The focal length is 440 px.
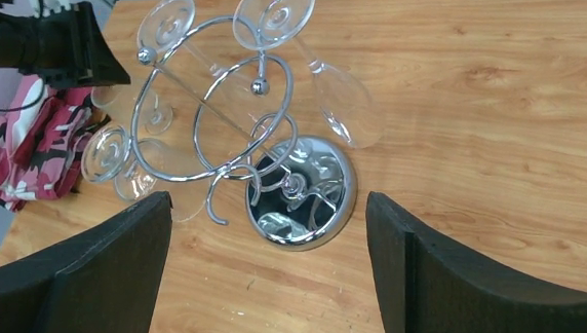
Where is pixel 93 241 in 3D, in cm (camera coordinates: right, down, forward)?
(-4.5, 1.7, 9.9)

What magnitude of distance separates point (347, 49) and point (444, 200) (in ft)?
0.830

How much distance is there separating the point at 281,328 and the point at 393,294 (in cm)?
43.0

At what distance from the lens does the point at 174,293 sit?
0.590 m

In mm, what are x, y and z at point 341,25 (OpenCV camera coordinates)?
(69, -205, 632)

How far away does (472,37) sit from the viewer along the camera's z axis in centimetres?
53.8

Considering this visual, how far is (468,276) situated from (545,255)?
1.355 ft

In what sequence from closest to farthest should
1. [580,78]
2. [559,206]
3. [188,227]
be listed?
[559,206] < [580,78] < [188,227]

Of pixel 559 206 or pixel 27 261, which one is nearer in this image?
pixel 27 261

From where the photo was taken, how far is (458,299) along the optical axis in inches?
2.81

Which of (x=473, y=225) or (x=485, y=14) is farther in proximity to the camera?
(x=485, y=14)

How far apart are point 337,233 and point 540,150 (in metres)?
0.235

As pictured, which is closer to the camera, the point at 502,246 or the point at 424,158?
the point at 502,246

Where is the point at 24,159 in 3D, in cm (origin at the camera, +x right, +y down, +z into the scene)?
(-47.2, -1.2, 75.8)

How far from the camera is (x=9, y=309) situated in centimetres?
6.3

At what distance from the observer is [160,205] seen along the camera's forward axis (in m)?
0.135

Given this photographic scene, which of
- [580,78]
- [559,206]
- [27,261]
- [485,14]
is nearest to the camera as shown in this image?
[27,261]

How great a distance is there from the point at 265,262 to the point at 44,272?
0.481m

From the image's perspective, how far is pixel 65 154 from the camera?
0.730 m

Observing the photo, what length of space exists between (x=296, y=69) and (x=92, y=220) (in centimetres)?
40.3

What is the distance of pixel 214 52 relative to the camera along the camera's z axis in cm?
72.0

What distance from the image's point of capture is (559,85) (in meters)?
0.476

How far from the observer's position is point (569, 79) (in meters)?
0.474
